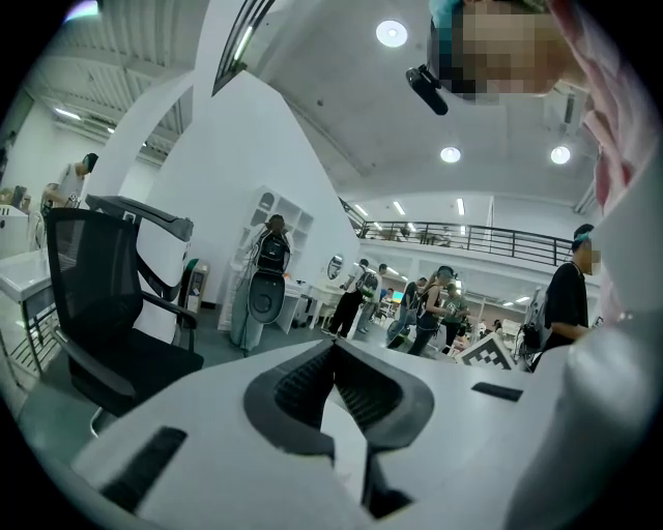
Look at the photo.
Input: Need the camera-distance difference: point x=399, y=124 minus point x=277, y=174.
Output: ~1.46 m
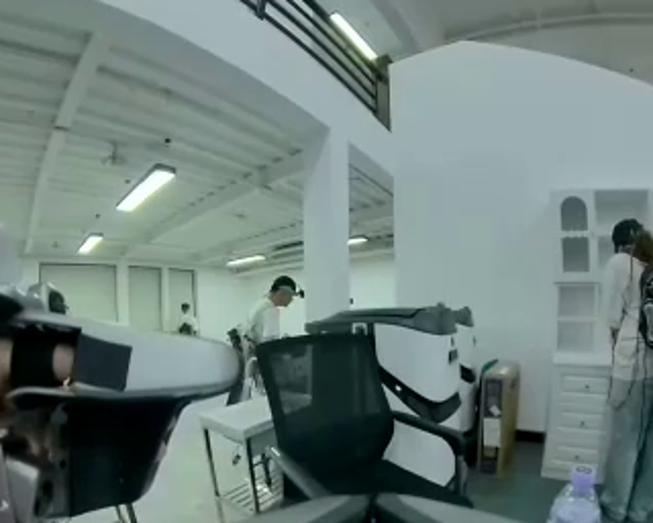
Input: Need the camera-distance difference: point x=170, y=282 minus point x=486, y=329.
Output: ~3.20 m
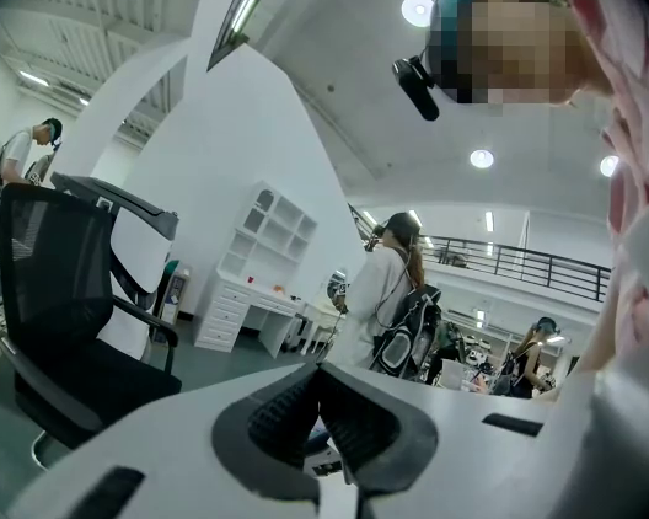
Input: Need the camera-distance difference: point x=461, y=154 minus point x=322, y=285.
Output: ~1.07 m
